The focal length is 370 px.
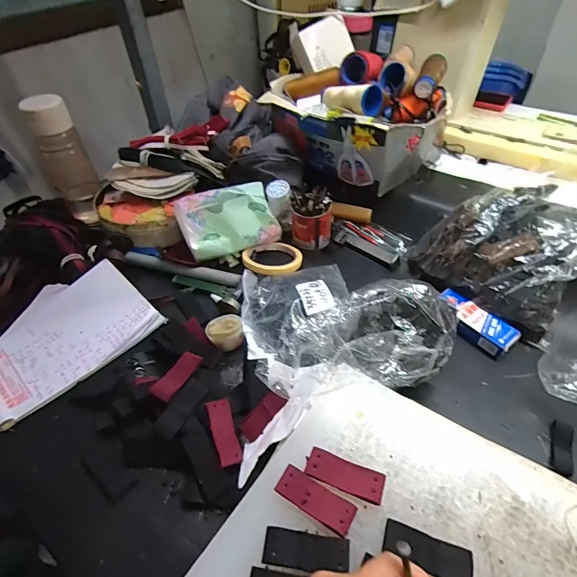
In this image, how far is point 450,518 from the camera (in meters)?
0.30

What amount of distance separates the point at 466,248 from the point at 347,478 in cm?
33.8

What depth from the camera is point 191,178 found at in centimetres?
63.4

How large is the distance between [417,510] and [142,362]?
1.115 ft

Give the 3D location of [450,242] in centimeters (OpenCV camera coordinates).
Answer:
(22.7, -6.5, 51.6)

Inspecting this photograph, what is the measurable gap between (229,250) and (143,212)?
185 millimetres

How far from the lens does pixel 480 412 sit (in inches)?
16.59

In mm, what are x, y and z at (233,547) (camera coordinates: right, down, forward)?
(-43, 206, 291)

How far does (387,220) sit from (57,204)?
0.62 metres

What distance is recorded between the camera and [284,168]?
609 mm

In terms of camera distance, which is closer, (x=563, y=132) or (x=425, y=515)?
(x=425, y=515)

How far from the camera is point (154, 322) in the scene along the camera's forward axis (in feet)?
1.66

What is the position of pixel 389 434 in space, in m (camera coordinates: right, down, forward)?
(0.097, 0.140, 0.353)

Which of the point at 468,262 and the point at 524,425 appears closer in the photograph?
the point at 524,425

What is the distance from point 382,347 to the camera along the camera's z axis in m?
0.40

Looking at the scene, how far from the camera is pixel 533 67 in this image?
1.64m

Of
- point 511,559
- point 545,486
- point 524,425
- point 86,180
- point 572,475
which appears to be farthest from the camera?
point 86,180

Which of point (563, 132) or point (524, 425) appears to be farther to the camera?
point (563, 132)

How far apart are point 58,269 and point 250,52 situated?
5.951 ft

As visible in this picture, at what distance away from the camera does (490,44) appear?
26.66 inches

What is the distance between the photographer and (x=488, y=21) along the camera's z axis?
2.039ft

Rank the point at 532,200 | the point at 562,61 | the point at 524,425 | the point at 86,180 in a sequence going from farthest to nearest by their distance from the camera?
the point at 562,61, the point at 86,180, the point at 532,200, the point at 524,425

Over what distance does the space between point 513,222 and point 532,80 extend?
5.219ft
